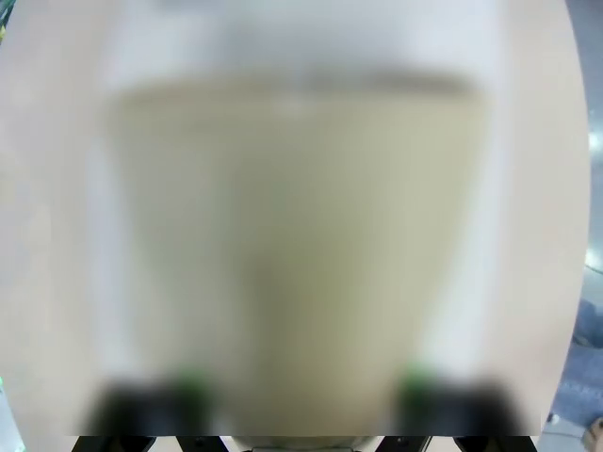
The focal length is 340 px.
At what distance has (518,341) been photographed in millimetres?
256

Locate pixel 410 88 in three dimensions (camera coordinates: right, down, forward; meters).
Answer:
(0.079, -0.110, 0.227)

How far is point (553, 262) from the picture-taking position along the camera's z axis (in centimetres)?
25.0

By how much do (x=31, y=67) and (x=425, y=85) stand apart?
1.106 feet

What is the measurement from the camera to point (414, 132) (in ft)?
0.76

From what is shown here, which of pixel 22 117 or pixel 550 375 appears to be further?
pixel 550 375

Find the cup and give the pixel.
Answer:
(297, 254)

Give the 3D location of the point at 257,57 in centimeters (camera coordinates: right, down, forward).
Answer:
(-3.2, -12.9, 22.0)

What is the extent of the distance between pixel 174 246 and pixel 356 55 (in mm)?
190

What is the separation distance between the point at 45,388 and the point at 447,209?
389mm

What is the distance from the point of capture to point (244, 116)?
223mm

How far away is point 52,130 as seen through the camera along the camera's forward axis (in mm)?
214

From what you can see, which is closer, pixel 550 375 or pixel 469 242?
pixel 469 242

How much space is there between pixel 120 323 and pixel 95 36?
23.5 centimetres

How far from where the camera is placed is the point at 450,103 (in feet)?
0.76

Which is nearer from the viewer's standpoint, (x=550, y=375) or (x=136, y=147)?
(x=136, y=147)

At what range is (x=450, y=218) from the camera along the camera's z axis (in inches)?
9.39

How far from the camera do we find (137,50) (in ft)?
0.70
